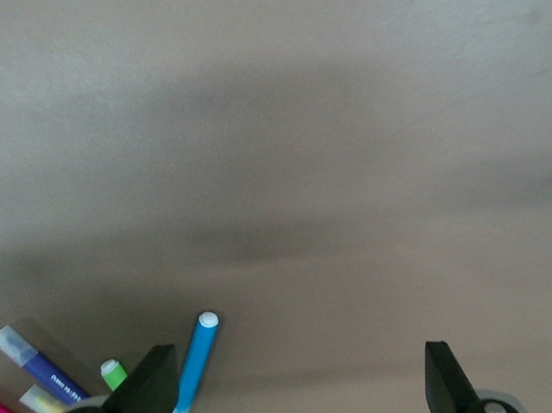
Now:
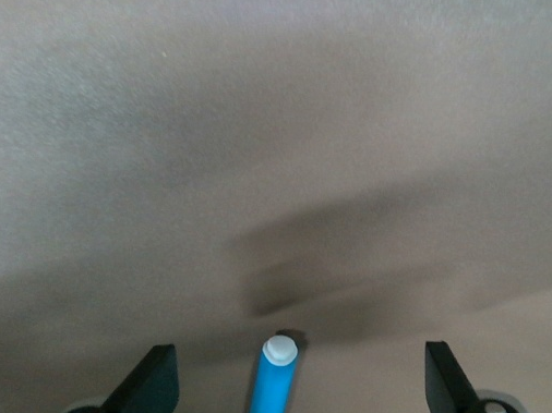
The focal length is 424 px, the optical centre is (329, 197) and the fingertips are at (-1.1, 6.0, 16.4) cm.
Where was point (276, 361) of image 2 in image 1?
[205, 325]
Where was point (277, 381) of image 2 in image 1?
[204, 336]
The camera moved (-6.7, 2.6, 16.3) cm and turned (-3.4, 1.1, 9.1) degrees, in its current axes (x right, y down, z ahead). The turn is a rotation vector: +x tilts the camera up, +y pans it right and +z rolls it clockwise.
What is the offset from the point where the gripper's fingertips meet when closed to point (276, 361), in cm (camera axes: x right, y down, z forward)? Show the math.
Same point in image 1: (205, 325)
Lens distortion: small
Without the rotation = (205, 325) rotated by (3.4, -1.1, -9.1) degrees = (218, 317)
Disparity in x = 218 - 276 = -58 px
Pixels from centre = 218 - 329 = -111 px
Depth = (focal length * move right - pixels from centre * move ahead) / disparity = (424 * (-6.7) - (-111) * 16.3) / (-58) = (-2840.8 - (-1809.3)) / (-58) = -1031.5 / (-58) = 17.8 cm
Right of the camera = (x - centre x) * depth / focal length = (276 - 329) * 17.8 / 424 = -2.2 cm
Down from the camera = (y - centre y) * depth / focal length = (361 - 197) * 17.8 / 424 = 6.9 cm
From the fingertips = (right, down, depth) - fingertips = (-2.2, 6.9, 17.8) - (-1.1, 6.0, 16.4) = (-1.1, 0.9, 1.4) cm
Between the fingers? maybe
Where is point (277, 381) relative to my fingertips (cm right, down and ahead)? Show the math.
Same point in image 1: (204, 336)
Lens distortion: small
Without the rotation = (204, 336) rotated by (3.4, -1.1, -9.1) degrees = (219, 328)
Disparity in x = 219 - 277 = -58 px
Pixels from centre = 219 - 329 = -110 px
Depth = (focal length * move right - pixels from centre * move ahead) / disparity = (424 * (-6.7) - (-110) * 16.3) / (-58) = (-2840.8 - (-1793)) / (-58) = -1047.8 / (-58) = 18.1 cm
Right of the camera = (x - centre x) * depth / focal length = (277 - 329) * 18.1 / 424 = -2.2 cm
Down from the camera = (y - centre y) * depth / focal length = (381 - 197) * 18.1 / 424 = 7.9 cm
From the fingertips = (right, down, depth) - fingertips = (-2.2, 7.9, 18.1) - (-1.1, 6.0, 16.4) = (-1.1, 1.9, 1.7) cm
Between the fingers? no
